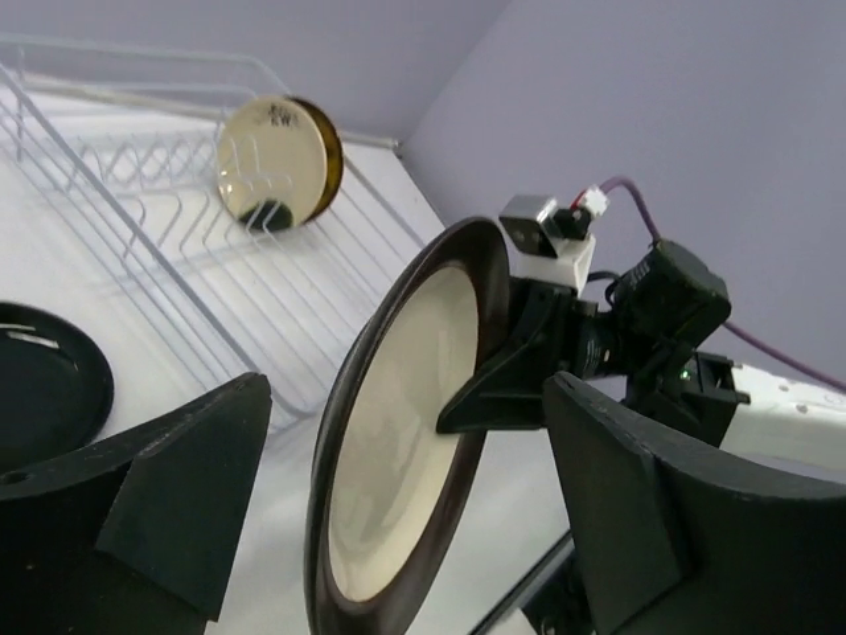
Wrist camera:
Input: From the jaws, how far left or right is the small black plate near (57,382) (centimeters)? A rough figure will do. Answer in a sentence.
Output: Compared with the fingertips, the small black plate near (57,382) sits off to the side by 28 centimeters to the left.
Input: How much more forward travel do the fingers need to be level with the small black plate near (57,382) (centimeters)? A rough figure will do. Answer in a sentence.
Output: The along-axis distance from the fingertips to the small black plate near (57,382) works out to 13 centimeters.
